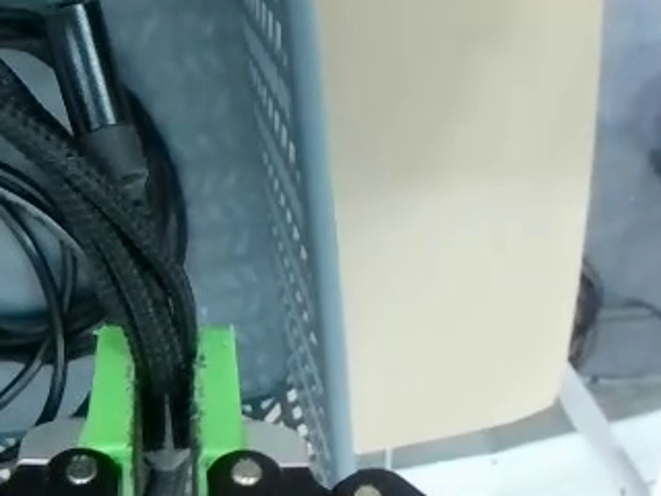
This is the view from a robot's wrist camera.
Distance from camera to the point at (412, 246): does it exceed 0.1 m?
Yes.
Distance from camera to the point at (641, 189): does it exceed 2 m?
No.
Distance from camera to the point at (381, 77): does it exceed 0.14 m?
Yes.
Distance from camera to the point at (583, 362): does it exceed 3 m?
No.
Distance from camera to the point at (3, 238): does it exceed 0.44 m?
No.
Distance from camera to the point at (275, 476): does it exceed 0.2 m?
No.
